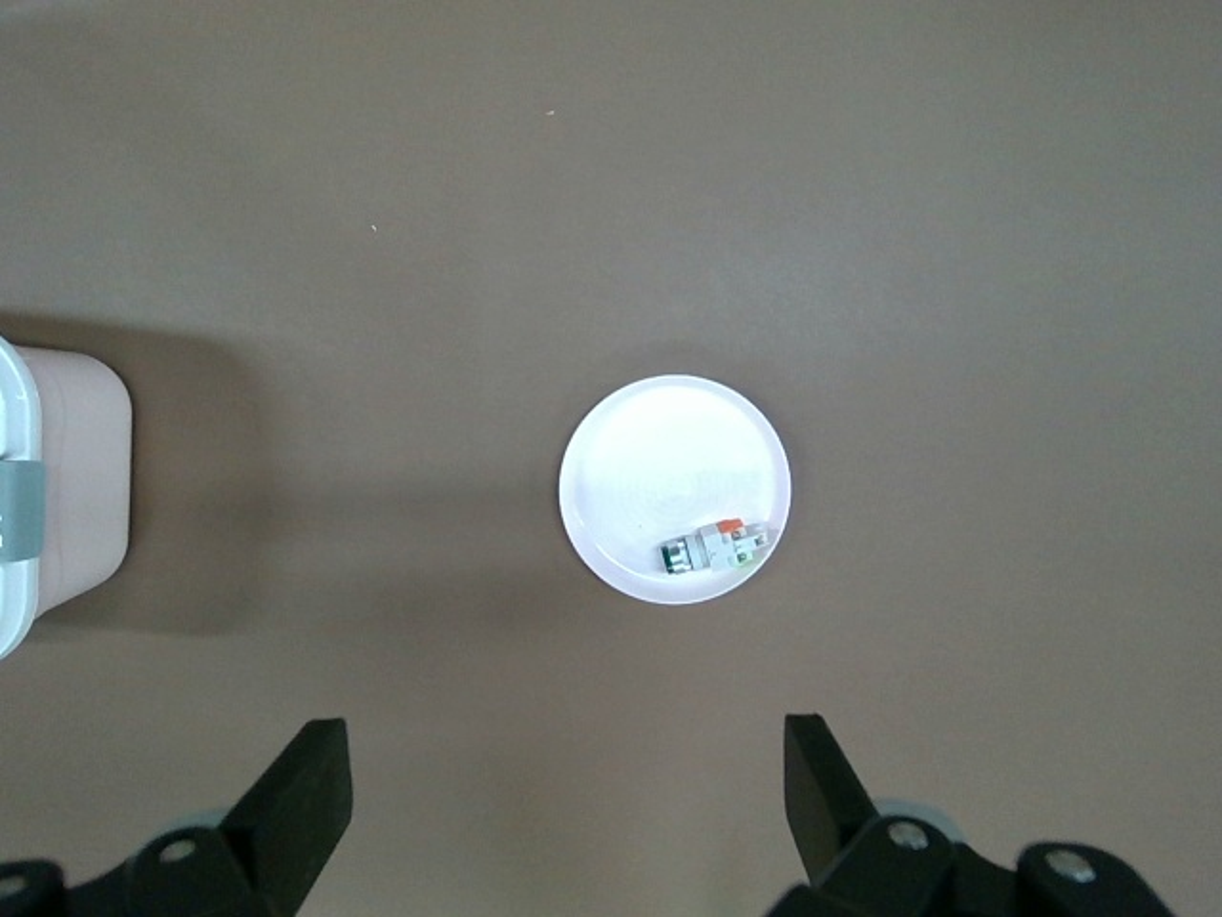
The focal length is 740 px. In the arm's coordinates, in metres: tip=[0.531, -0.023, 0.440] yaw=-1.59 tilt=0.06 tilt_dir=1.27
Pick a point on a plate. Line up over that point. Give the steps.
Plate: at (673, 457)
Going straight down, the gripper lands at: (627, 480)
Error right in the picture ~ 0.037 m
Error up in the picture ~ 0.019 m
Picture right, in the arm's axes = (cos(yaw), sin(yaw)) = (cos(-1.59), sin(-1.59)) = (-0.019, -1.000)
Picture up, in the arm's axes = (-sin(yaw), cos(yaw)) = (1.000, -0.019)
Move = error right * picture right + error up * picture up = 0.037 * (-0.019, -1.000) + 0.019 * (1.000, -0.019) = (0.018, -0.037) m
Goal = tip + move = (0.531, -0.023) + (0.018, -0.037) = (0.549, -0.060) m
Length of the move = sqrt(0.018**2 + (-0.037)**2) = 0.041 m
Lined up to begin with (within 0.02 m)? 0.041 >= 0.02, so no
